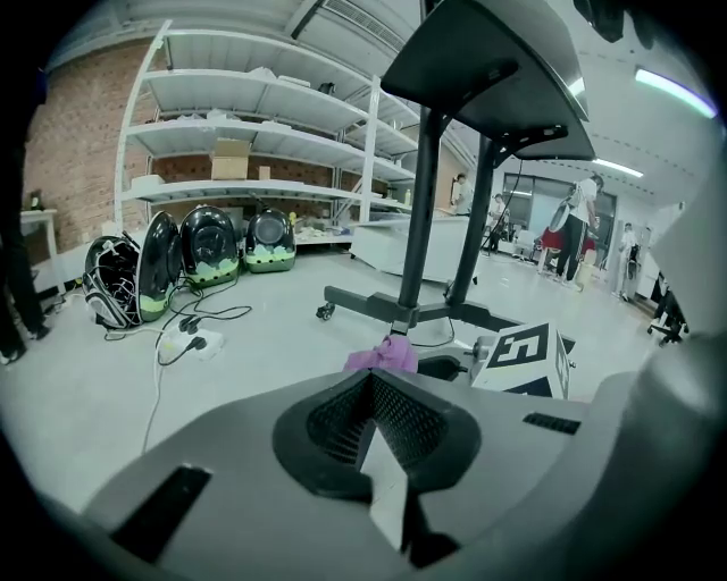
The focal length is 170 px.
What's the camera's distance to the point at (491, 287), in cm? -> I'd say 113.5 centimeters.
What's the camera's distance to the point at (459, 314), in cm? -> I'd say 50.9 centimeters.
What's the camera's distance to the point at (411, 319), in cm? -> I'd say 42.9 centimeters.
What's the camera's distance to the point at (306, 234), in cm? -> I'd say 146.7 centimeters.
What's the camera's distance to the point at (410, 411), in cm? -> I'd say 7.1 centimeters.
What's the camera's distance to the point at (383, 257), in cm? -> I'd say 124.7 centimeters.
